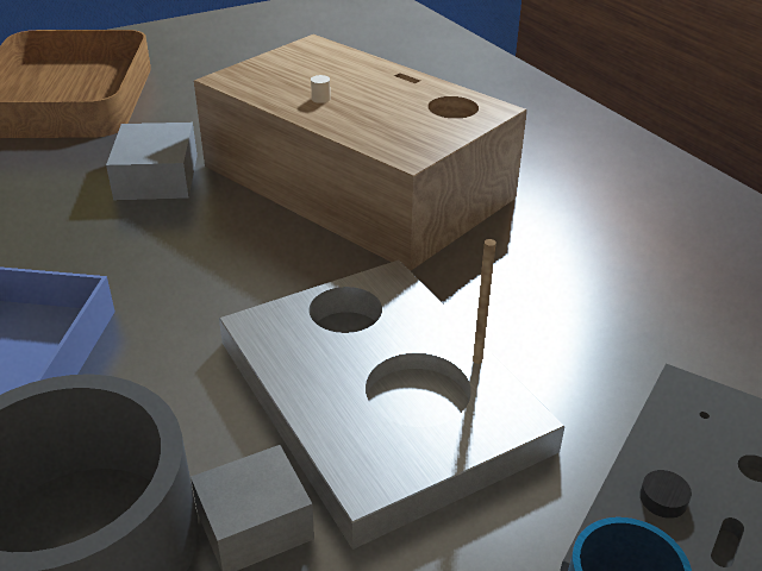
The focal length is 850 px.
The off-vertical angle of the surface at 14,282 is 0 deg.
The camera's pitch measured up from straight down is 53 deg.
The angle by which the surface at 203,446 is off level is 0 deg.
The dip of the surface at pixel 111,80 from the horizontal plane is 0 deg.
